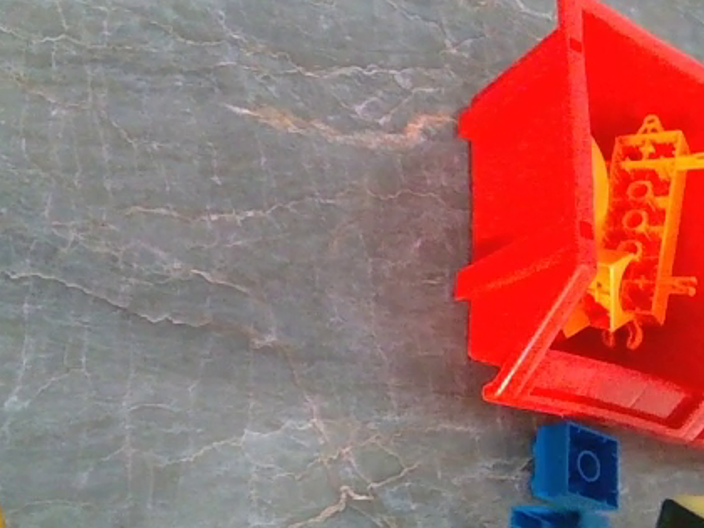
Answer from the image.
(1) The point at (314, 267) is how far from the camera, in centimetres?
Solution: About 27.9 centimetres.
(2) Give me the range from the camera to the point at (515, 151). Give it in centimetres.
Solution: About 30.9 centimetres.
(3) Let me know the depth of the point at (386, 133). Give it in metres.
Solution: About 0.326 metres.
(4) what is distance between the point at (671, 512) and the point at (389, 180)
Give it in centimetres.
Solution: About 23.9 centimetres.
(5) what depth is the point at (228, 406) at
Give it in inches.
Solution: About 9.4 inches.
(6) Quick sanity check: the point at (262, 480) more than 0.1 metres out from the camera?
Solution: Yep.
